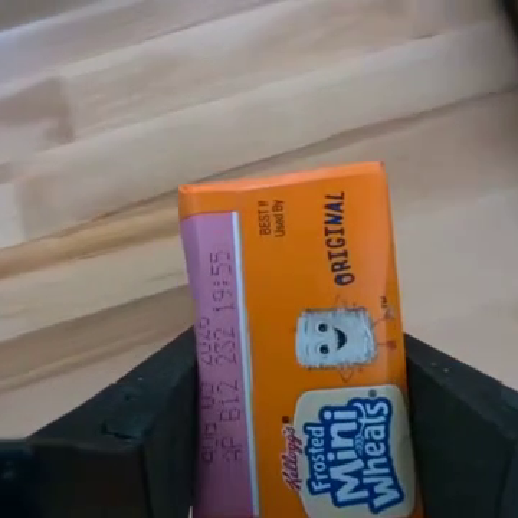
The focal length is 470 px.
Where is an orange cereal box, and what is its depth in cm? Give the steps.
Pixel: (307, 455)
Edge pixels: (198, 348), (402, 339)
Apparent size = sqrt((402 - 198)^2 + (348 - 339)^2) = 204 px
Actual size: about 3.7 cm
Distance from the camera = focal length * actual size / apparent size = 470 * 3.7 / 204 = 8.5 cm
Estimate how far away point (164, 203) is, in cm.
23.4
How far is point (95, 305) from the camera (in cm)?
22.6
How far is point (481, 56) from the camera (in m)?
0.245
